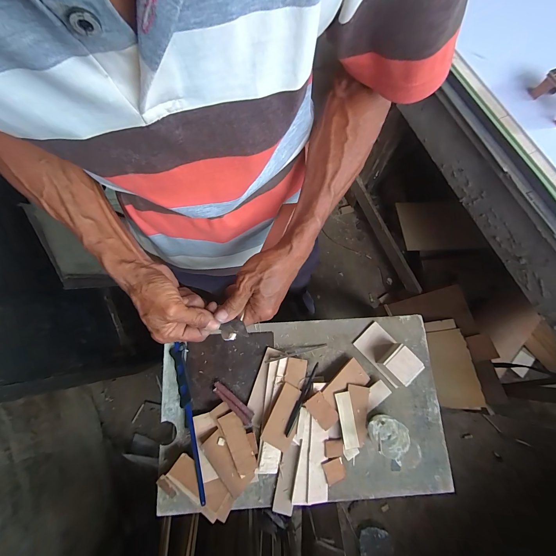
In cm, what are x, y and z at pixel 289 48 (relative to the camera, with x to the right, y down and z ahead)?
(0.7, -14.3, 16.8)

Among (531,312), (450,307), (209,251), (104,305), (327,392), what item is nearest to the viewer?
(209,251)

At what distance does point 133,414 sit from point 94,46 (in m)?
1.187

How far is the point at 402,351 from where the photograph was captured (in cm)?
54.3

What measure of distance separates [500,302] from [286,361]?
117.2cm

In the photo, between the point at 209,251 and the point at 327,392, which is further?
the point at 327,392

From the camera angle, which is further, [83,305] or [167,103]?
[83,305]

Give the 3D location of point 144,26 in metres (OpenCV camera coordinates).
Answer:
(-0.065, -0.122, 0.131)

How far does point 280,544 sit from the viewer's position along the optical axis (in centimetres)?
90.2

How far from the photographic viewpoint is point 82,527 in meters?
0.775

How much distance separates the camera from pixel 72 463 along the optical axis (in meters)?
0.836

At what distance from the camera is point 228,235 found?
363mm

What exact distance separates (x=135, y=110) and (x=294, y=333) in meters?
0.496

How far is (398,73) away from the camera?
0.228m

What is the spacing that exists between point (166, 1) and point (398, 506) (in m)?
1.413

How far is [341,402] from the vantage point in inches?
21.23

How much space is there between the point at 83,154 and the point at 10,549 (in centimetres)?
94.8

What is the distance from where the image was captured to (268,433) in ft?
1.710

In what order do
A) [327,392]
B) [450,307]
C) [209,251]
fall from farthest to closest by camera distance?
[450,307], [327,392], [209,251]

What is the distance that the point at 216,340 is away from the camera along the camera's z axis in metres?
0.580

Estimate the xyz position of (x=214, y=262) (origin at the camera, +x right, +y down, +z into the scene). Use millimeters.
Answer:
(-102, -25, 434)

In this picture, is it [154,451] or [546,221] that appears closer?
[546,221]

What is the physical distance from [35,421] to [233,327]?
899mm
